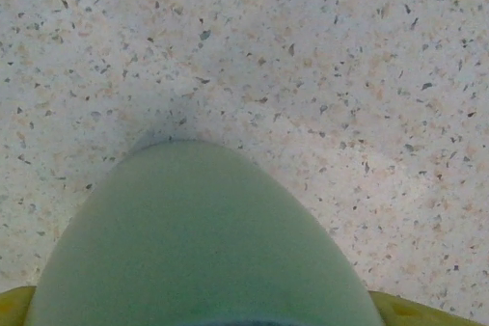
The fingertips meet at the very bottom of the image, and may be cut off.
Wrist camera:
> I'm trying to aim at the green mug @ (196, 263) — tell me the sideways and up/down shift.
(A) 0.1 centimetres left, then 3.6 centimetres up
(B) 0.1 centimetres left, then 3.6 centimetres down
(A)
